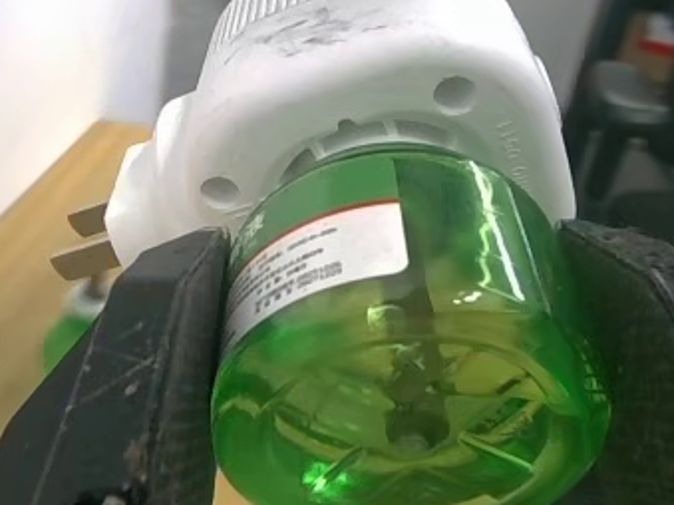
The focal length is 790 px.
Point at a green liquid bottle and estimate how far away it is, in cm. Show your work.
Pixel: (412, 394)
Edge pixels: (213, 407), (571, 293)
Size in pixels = √((571 - 213)² + (407 - 293)²) = 376 px
Real size ≈ 3.8 cm
Distance from the camera = focal length · real size / size in pixels = 790 · 3.8 / 376 = 8.0 cm
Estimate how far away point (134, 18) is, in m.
0.66
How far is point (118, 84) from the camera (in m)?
0.65
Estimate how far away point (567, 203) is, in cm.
10.8
